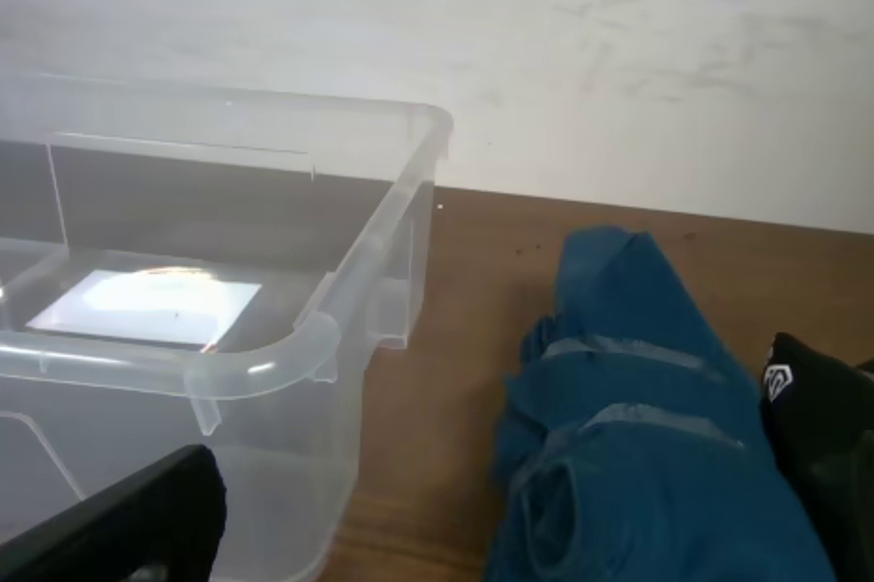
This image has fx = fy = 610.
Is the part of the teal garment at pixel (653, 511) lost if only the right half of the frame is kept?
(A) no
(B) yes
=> A
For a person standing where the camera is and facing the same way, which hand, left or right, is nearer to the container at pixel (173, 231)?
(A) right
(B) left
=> B
